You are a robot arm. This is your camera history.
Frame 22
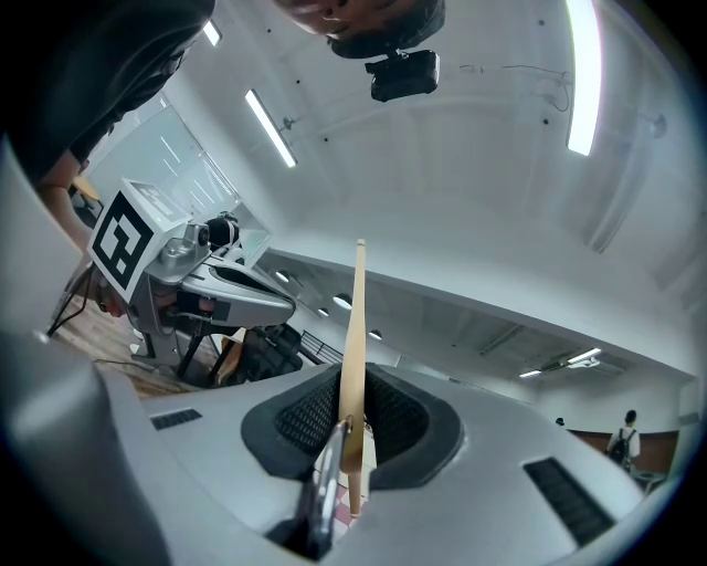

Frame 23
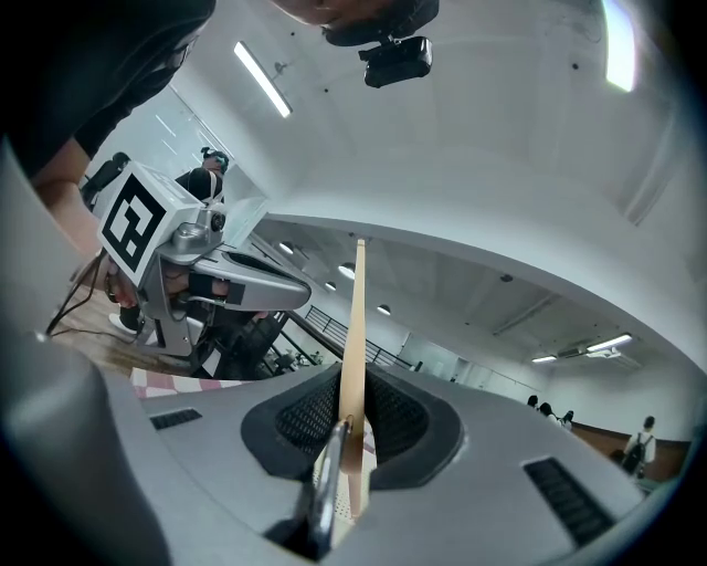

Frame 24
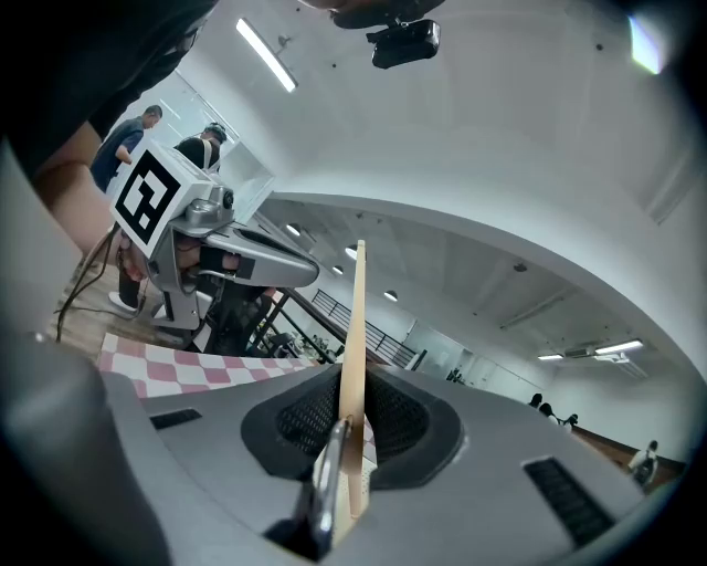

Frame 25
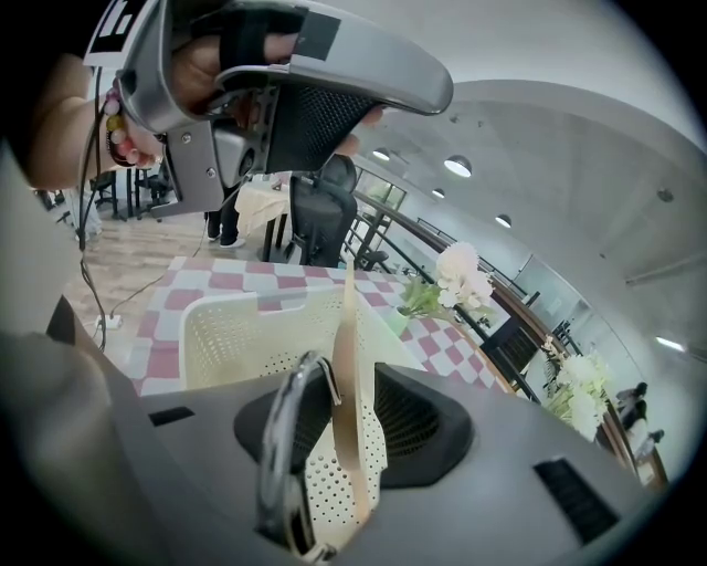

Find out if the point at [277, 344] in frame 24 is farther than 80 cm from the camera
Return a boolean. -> True
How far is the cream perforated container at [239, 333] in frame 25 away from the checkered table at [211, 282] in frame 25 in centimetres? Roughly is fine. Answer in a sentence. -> In the real scene, the cream perforated container at [239, 333] in frame 25 and the checkered table at [211, 282] in frame 25 are separated by 25 cm, point to point.
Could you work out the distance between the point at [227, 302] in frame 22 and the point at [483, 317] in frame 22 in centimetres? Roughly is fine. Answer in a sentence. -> distance from the point at [227, 302] in frame 22 to the point at [483, 317] in frame 22 is roughly 507 cm
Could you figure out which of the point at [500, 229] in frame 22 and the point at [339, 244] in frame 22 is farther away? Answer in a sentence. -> Given the point at [500, 229] in frame 22 and the point at [339, 244] in frame 22, the farther one from the lens is the point at [339, 244] in frame 22.
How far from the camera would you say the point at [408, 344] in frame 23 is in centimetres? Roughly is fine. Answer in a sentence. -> Seen from the camera, the point at [408, 344] in frame 23 lies at a depth of 665 cm.
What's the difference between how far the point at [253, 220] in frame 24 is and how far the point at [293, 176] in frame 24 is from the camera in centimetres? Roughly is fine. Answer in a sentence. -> How much farther the point at [253, 220] in frame 24 is than the point at [293, 176] in frame 24 from the camera: 255 cm.
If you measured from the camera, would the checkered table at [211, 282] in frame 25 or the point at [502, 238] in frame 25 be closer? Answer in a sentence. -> Looking at the checkered table at [211, 282] in frame 25 and the point at [502, 238] in frame 25, the camera sits closer to the checkered table at [211, 282] in frame 25.
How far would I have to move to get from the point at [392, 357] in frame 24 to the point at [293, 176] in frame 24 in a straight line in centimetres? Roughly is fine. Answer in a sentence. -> The 3D distance between the point at [392, 357] in frame 24 and the point at [293, 176] in frame 24 comes to 690 cm.
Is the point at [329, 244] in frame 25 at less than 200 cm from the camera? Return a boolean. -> True
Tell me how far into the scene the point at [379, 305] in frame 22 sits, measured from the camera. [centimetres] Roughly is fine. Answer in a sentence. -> The range from the camera to the point at [379, 305] in frame 22 is 645 cm.
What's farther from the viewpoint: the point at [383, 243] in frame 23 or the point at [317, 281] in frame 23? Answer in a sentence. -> Of the pair the point at [383, 243] in frame 23 and the point at [317, 281] in frame 23, the one farther out is the point at [317, 281] in frame 23.
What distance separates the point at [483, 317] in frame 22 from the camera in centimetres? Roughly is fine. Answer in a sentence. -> Relative to the camera, the point at [483, 317] in frame 22 sits at a depth of 364 cm.
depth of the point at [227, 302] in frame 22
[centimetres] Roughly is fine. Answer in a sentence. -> Relative to the camera, the point at [227, 302] in frame 22 sits at a depth of 12 cm.
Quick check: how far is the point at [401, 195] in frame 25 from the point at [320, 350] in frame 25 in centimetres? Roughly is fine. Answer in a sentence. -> A string stretched from the point at [401, 195] in frame 25 to the point at [320, 350] in frame 25 would measure 780 cm.
